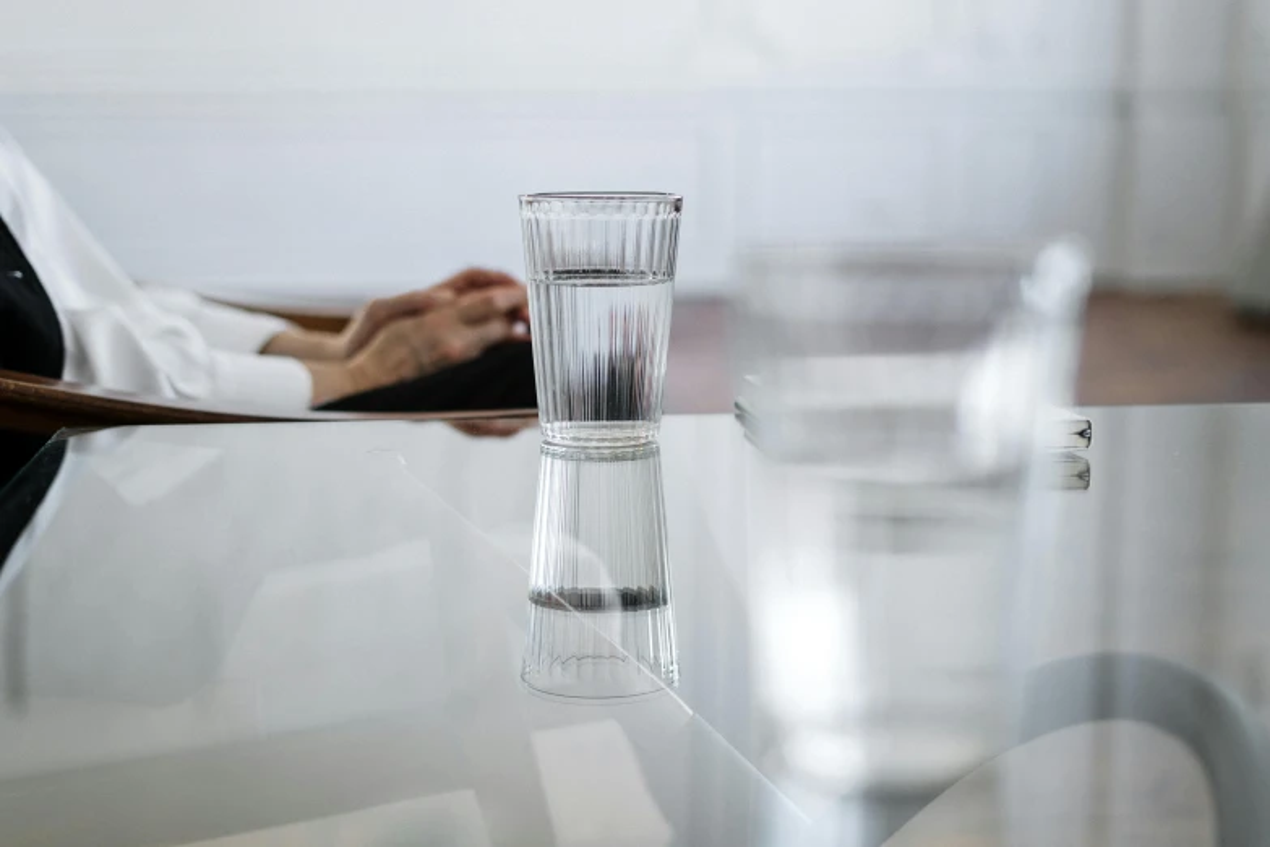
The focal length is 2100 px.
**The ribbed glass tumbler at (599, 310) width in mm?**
~66 mm

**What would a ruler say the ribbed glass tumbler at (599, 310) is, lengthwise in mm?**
~123 mm

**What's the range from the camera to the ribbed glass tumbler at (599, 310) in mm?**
~1015 mm

